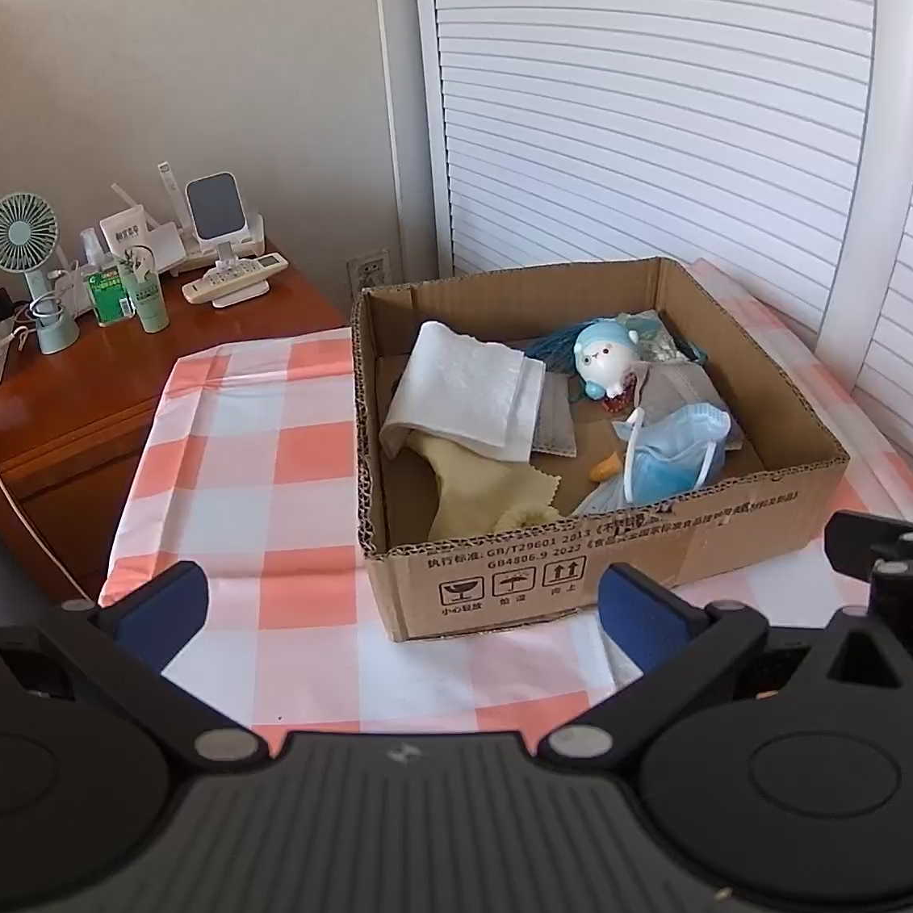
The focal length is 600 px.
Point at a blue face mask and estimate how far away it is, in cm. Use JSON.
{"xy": [673, 453], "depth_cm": 27.4}
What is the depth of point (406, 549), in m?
0.247
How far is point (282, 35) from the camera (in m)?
0.788
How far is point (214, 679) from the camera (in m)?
0.287
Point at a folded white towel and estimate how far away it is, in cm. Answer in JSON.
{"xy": [467, 392], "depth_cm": 36.7}
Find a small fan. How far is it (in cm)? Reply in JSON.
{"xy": [23, 239], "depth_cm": 61.2}
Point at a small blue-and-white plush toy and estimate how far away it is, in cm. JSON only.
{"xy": [605, 360], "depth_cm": 38.2}
